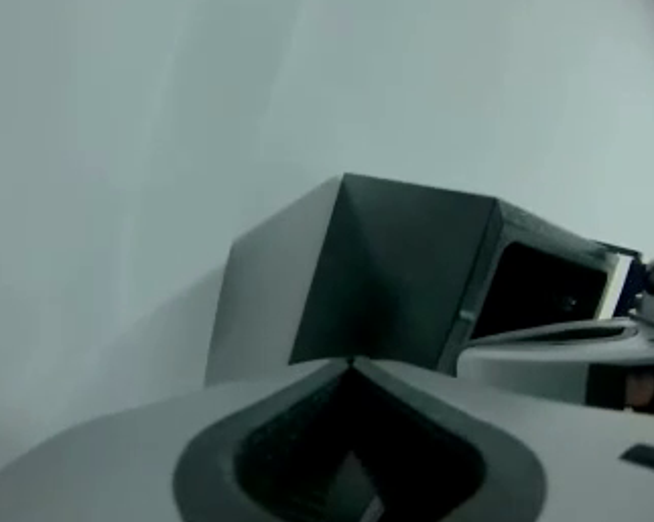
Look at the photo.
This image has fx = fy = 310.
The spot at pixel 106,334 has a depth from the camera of 17.2 in.
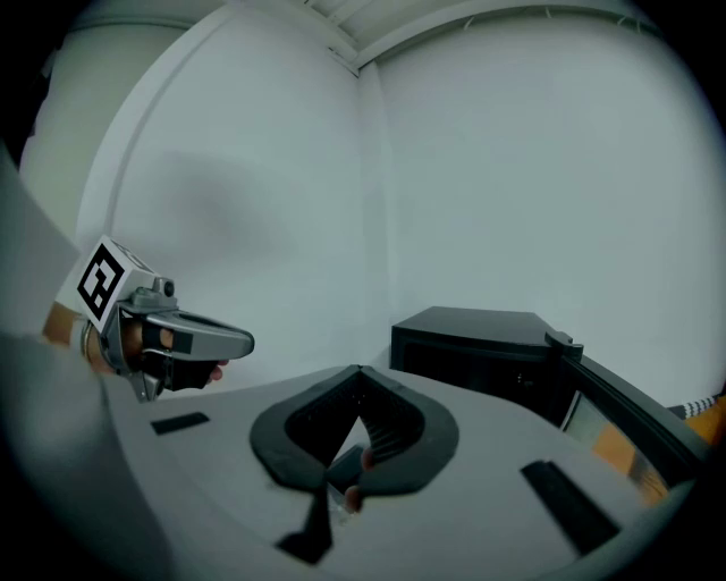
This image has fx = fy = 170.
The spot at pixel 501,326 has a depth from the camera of 13.5 in.
